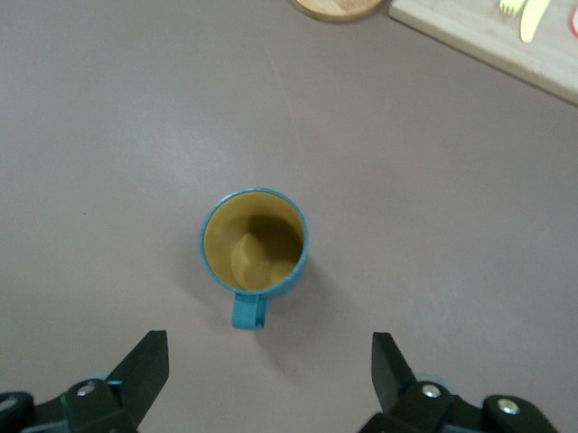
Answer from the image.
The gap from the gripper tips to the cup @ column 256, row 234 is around 0.20 m.
